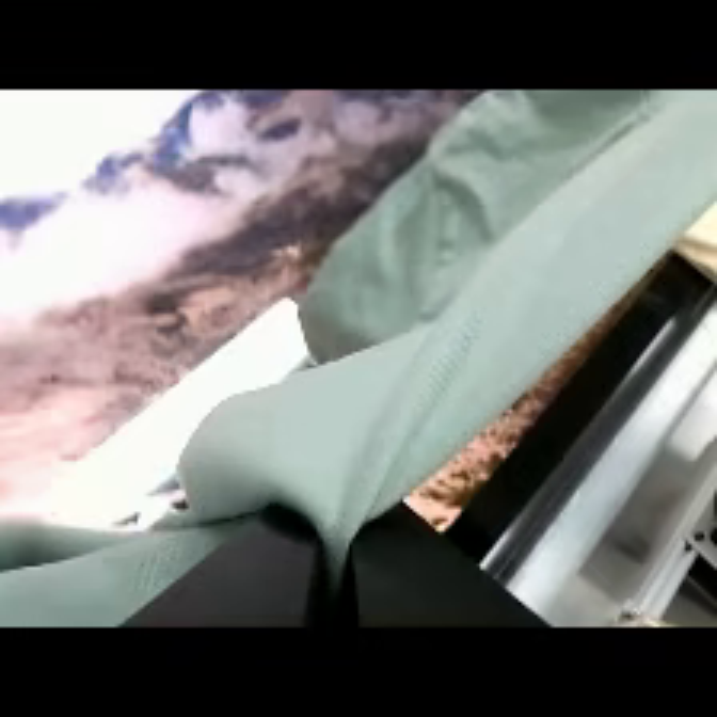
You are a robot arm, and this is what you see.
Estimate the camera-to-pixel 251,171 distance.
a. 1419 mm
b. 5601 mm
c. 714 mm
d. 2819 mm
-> c. 714 mm
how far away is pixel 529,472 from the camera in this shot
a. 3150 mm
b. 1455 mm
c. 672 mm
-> c. 672 mm
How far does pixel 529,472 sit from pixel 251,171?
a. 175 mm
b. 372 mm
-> b. 372 mm
